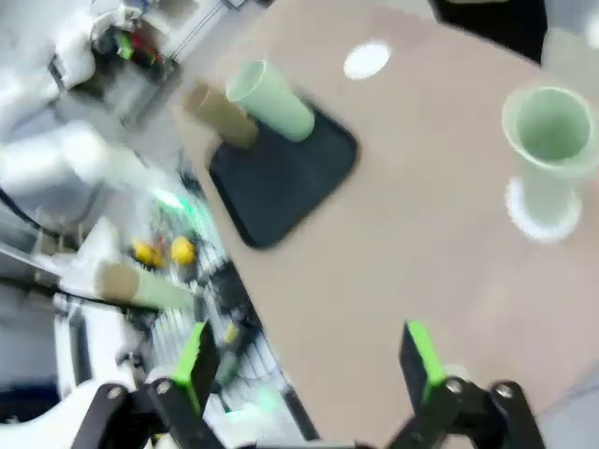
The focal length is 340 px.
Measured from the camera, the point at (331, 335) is 45.3 cm away.
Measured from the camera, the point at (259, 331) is 69.0 cm away.
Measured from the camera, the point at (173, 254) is 89.7 cm away.
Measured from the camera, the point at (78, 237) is 307.8 cm away.
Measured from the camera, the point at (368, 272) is 45.3 cm away.
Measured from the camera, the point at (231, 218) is 62.4 cm away.
